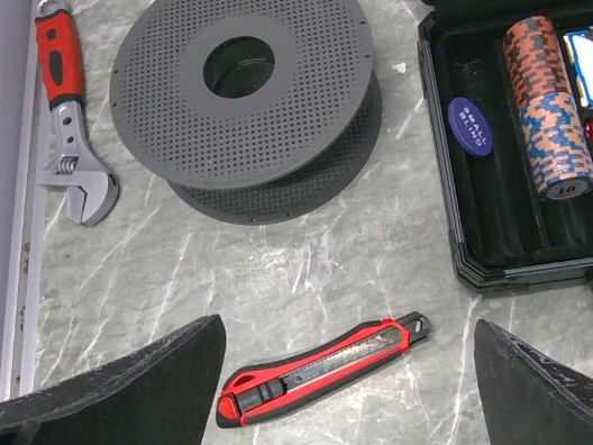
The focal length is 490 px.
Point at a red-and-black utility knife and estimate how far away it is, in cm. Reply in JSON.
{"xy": [271, 388], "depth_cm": 33.2}
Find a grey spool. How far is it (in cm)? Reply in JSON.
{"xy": [240, 75], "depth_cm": 38.6}
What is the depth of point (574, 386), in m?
0.093
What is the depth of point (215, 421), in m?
0.349
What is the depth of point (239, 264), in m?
0.381
